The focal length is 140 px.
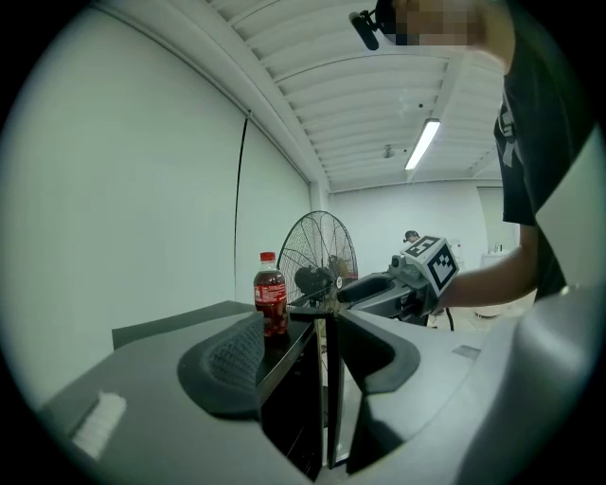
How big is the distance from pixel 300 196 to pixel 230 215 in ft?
4.875

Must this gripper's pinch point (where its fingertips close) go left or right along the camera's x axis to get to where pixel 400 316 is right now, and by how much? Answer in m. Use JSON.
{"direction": "right", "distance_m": 0.148}

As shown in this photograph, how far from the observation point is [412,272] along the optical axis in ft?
0.620

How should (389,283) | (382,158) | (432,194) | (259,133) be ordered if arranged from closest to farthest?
(389,283), (259,133), (382,158), (432,194)

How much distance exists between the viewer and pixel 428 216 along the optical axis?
8.573ft

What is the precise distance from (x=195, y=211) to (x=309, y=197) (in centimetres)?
218.0

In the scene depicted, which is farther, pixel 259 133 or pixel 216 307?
pixel 259 133

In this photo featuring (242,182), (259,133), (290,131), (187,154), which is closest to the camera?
(187,154)

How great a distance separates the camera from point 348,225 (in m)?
3.192

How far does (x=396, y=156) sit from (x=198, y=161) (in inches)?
116.78

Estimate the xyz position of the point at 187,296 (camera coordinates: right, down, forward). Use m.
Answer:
(-0.586, 0.276, 0.583)

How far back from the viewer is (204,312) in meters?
0.341

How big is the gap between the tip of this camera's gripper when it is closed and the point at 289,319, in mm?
238

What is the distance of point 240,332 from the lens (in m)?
0.070

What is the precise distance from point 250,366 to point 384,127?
2499 millimetres

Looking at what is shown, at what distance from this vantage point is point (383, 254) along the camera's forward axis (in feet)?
9.529

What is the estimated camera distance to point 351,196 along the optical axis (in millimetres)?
3225

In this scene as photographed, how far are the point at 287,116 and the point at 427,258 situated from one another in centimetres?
187.2

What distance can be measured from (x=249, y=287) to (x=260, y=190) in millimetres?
848

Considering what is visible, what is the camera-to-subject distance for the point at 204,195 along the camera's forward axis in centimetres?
71.2

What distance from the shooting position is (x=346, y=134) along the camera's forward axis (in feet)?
5.659

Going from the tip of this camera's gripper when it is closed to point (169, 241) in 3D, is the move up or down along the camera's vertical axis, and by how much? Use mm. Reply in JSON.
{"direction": "up", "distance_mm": 57}

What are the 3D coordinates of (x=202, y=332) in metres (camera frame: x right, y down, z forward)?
(-0.054, 0.048, 0.059)

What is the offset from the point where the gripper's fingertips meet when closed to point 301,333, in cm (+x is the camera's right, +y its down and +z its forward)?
(-1.2, 12.0, 13.2)

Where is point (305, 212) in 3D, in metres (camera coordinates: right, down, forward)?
(0.031, -0.491, 2.369)

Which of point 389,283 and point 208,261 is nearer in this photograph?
point 389,283

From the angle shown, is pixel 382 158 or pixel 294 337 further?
pixel 382 158
